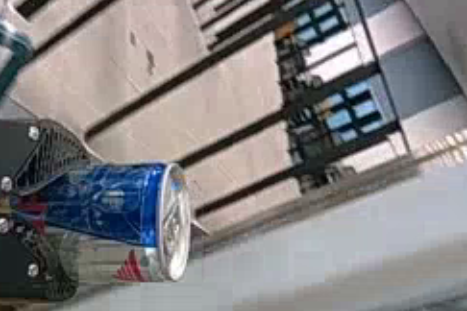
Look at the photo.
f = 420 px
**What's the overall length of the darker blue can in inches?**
That's around 1.8 inches.

